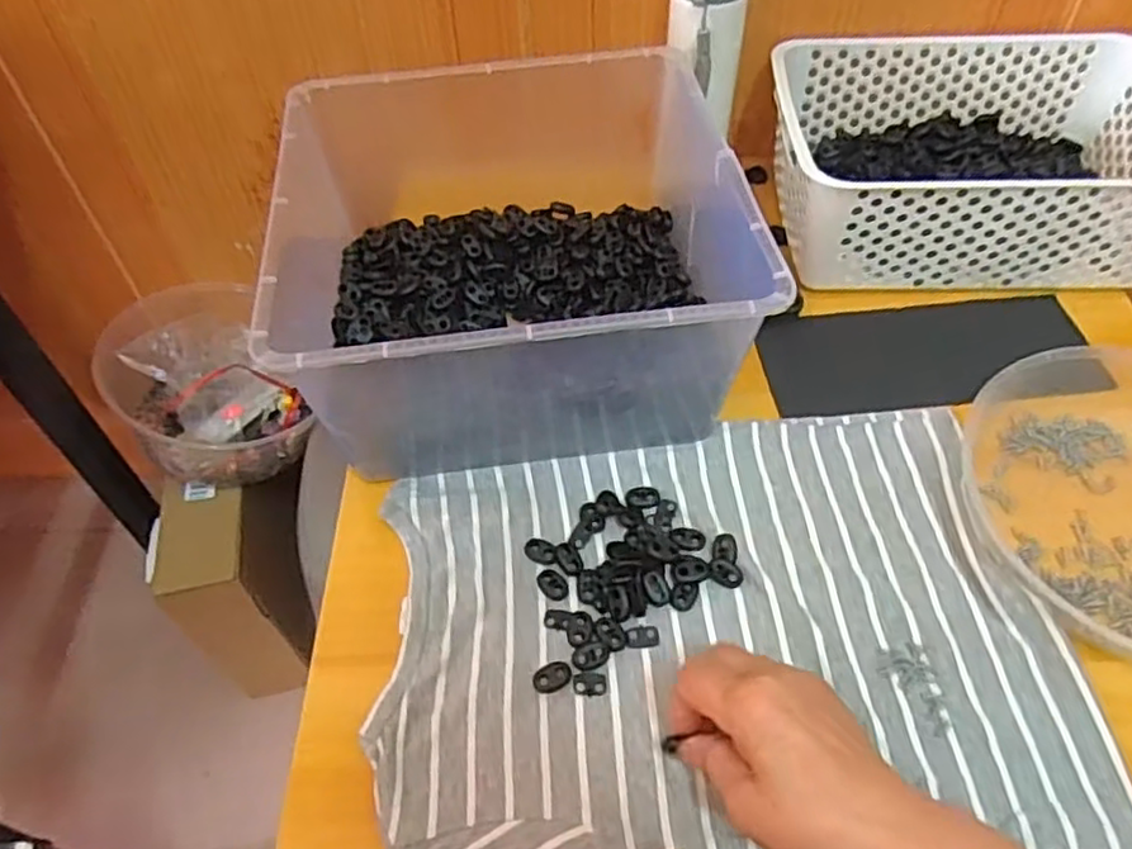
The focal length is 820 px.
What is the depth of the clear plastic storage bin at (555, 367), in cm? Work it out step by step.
Edge pixels: (255, 289), (797, 289)
True size ≈ 39.3 cm
Size in the image = 797 - 255 = 542 px
Depth = focal length * true size / size in the image = 820 * 39.3 / 542 = 59.5 cm
